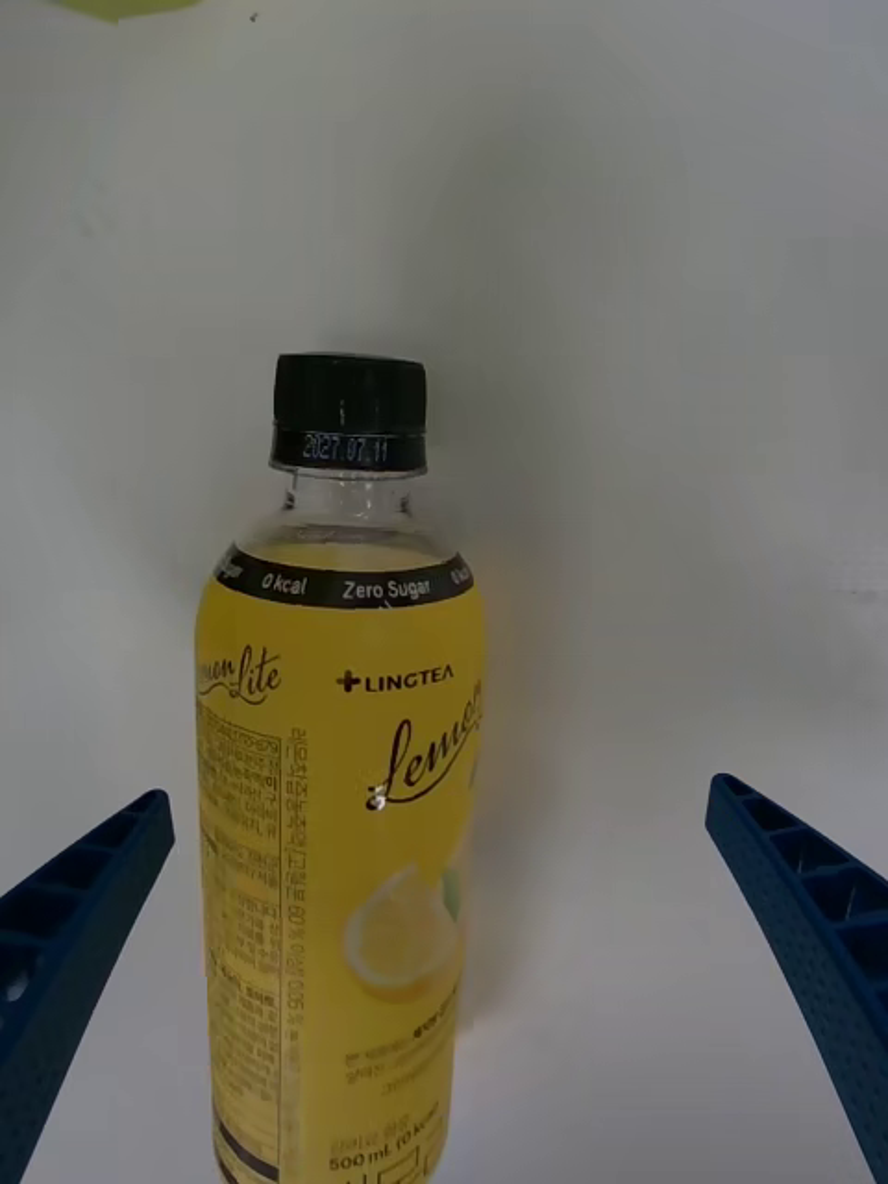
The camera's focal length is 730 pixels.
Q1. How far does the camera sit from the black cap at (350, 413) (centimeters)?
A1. Around 13.7 centimeters.

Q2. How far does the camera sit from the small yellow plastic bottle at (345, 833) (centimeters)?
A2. Around 14.0 centimeters.

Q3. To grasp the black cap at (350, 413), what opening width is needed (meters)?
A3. Around 0.030 meters.

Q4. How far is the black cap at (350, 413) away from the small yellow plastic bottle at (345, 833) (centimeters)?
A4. Around 8.1 centimeters.

